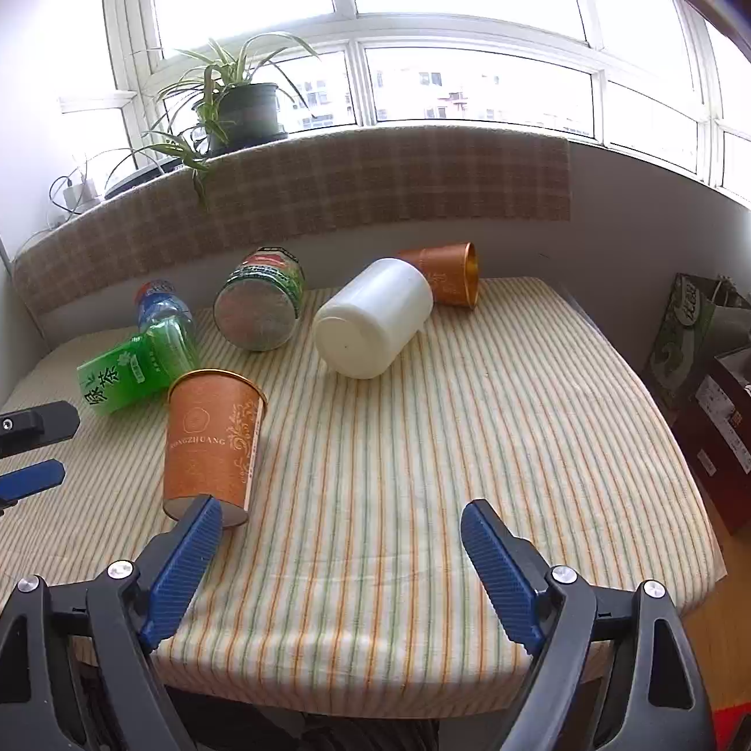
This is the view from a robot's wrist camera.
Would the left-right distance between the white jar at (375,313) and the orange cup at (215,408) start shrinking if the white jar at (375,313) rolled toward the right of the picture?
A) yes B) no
B

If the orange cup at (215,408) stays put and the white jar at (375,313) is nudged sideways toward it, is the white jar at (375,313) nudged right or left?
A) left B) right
A

